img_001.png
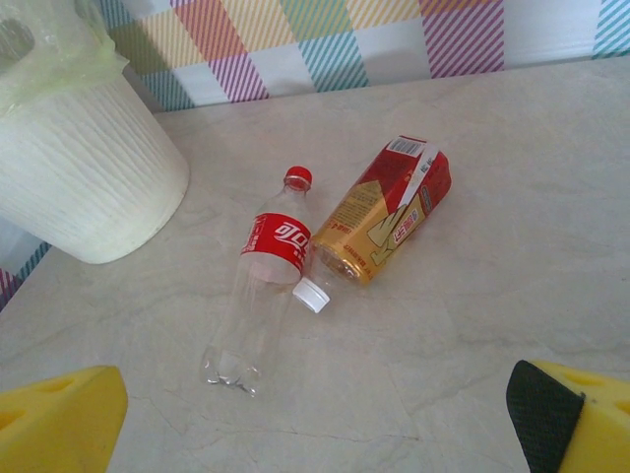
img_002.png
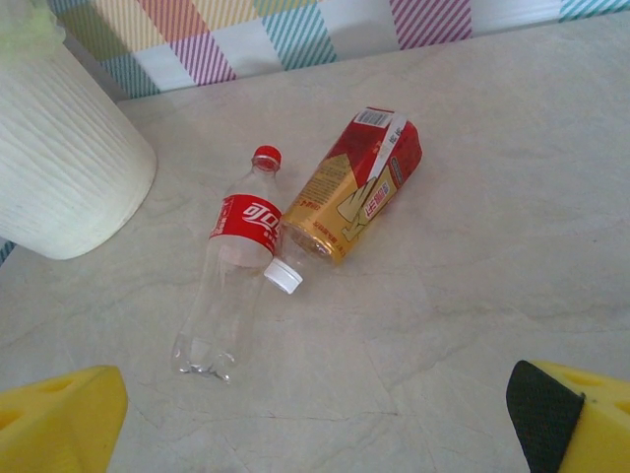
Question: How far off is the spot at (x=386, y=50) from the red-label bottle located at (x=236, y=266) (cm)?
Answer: approximately 36.0 cm

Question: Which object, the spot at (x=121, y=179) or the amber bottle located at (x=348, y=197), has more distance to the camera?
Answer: the spot at (x=121, y=179)

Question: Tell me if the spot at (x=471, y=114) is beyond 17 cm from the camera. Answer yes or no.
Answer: yes

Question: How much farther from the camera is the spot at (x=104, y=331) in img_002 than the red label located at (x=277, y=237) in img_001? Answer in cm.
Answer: 6.1 cm

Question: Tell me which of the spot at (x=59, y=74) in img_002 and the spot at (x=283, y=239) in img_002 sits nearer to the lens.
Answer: the spot at (x=283, y=239) in img_002

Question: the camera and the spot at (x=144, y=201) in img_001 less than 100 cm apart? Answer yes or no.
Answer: yes

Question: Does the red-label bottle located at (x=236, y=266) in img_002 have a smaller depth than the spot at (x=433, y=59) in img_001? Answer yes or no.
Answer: yes

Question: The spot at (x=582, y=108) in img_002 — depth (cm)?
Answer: approximately 34.4 cm

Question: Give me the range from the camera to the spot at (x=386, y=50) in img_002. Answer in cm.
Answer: approximately 50.7 cm

